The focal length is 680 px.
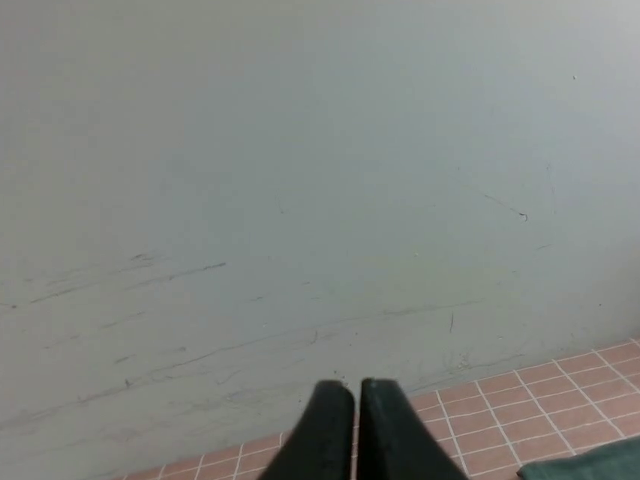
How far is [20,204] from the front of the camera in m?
0.725

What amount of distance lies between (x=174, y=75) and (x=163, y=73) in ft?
0.036

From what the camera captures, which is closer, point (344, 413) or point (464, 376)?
point (344, 413)

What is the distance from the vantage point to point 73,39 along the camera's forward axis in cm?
67.8

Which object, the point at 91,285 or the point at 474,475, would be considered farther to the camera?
the point at 91,285

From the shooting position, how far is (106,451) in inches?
32.49

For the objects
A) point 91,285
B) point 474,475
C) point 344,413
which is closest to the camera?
point 344,413

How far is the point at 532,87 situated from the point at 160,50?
15.14 inches

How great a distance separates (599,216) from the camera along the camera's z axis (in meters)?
0.765

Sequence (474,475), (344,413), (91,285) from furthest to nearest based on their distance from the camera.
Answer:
(91,285), (474,475), (344,413)

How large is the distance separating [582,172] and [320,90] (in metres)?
0.306

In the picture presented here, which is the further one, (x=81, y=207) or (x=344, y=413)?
(x=81, y=207)

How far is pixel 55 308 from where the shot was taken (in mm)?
765

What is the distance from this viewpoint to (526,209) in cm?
75.9

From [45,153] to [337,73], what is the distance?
310mm

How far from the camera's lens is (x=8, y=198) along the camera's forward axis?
2.370 ft

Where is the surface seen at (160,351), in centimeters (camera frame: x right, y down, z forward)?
(-18.4, 12.9, 79.0)

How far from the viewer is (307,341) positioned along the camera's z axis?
0.797m

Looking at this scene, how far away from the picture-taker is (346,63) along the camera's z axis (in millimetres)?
696

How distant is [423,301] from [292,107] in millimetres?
269

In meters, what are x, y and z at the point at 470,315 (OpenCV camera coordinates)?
(0.179, 0.090, 0.797)

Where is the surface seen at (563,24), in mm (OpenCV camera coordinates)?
(250, -222, 698)

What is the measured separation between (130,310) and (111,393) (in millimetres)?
111
